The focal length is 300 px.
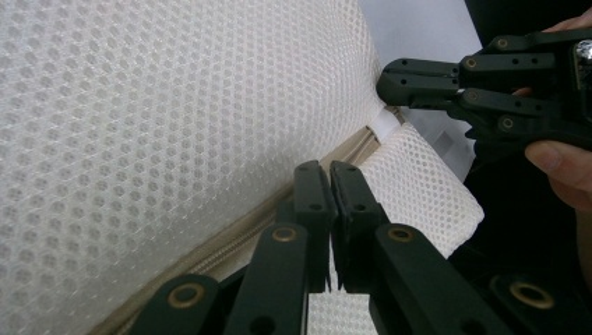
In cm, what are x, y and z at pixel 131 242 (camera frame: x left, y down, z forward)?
(4.8, 2.2, 8.8)

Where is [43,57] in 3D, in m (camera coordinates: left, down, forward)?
(0.068, -0.029, 0.080)

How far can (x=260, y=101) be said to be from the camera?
0.386 ft

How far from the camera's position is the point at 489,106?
158mm

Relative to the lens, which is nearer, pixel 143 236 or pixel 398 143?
pixel 143 236

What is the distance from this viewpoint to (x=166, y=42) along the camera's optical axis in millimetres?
101

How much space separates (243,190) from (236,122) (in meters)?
0.03

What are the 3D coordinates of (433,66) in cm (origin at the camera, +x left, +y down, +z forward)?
(-7.5, -5.6, 16.5)

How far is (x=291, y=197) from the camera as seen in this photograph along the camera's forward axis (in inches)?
4.50

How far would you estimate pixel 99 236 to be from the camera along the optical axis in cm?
8.3

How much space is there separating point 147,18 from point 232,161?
0.05m

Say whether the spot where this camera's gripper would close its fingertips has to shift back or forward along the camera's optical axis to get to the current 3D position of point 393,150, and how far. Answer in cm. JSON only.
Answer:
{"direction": "forward", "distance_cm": 4.9}

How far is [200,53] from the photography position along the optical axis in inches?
4.23

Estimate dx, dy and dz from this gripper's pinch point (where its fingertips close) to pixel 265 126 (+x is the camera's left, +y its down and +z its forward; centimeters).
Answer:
(2.1, -2.4, 0.5)

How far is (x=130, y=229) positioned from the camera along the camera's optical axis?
8.8cm

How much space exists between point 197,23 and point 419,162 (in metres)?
0.13

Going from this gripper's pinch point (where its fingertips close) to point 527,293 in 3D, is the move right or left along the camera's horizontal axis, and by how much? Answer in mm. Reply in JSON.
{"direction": "right", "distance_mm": 33}

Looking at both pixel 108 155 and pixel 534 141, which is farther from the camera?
pixel 534 141

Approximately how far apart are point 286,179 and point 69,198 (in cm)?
6.6

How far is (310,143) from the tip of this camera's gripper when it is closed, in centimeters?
2.2

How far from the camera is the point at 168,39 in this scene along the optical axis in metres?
0.10

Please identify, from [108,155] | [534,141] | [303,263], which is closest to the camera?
[303,263]

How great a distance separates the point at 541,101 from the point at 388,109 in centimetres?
7.7

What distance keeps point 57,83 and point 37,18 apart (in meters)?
0.02

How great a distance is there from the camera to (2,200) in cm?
7.1

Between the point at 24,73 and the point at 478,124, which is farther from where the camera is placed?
the point at 478,124

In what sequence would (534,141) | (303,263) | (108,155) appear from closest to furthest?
(303,263) → (108,155) → (534,141)
